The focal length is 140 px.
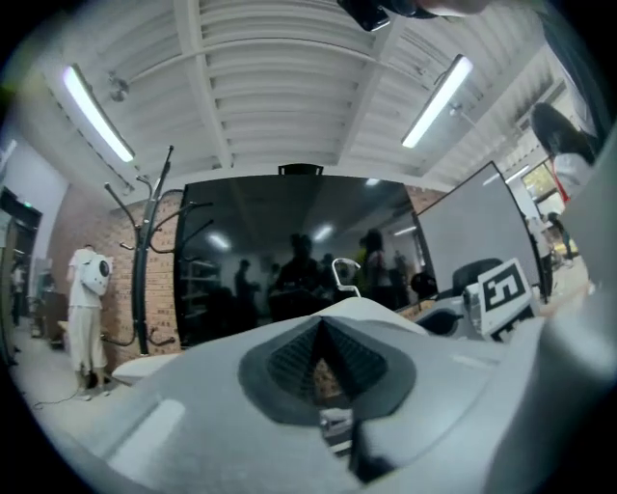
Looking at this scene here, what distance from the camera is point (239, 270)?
18.47 inches

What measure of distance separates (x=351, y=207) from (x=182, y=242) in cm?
72.0

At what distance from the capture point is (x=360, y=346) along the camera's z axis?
6.6 centimetres

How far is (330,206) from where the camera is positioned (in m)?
0.612

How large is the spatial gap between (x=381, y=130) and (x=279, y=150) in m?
1.331

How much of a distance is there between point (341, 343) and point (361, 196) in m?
0.691

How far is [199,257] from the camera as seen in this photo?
454mm

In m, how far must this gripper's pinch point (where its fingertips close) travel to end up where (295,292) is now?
0.392

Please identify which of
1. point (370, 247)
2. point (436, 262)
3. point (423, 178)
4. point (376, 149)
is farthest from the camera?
point (423, 178)

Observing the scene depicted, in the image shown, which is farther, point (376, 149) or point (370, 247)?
point (376, 149)

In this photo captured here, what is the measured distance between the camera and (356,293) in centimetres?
51.4

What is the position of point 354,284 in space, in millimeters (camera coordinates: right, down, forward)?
(150, 143, 526)

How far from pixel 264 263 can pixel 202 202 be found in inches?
15.22

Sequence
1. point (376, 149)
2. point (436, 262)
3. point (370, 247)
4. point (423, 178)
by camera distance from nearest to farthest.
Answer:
point (370, 247) → point (436, 262) → point (376, 149) → point (423, 178)

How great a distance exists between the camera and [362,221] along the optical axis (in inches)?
24.45

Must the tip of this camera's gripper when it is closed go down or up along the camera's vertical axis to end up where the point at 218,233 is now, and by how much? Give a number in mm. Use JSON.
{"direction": "up", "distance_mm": 103}

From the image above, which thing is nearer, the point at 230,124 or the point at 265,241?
the point at 265,241

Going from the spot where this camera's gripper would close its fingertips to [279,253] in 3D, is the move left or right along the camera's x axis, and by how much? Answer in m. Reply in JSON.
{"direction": "left", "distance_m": 0.134}

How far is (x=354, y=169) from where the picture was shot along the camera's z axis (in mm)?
1915

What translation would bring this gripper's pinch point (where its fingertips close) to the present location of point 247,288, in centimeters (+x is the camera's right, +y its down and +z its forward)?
(-23.5, 9.2, 34.7)

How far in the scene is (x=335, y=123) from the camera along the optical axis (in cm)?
137.5

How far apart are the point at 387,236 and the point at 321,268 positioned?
345 millimetres

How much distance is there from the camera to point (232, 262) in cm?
47.2

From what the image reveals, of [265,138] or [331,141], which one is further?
[331,141]

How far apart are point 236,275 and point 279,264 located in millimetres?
153

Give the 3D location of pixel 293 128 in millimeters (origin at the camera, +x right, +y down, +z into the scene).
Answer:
(-234, -1325, 1374)

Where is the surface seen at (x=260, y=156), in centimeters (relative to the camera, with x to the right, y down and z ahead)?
(-70.3, -117.6, 167.5)
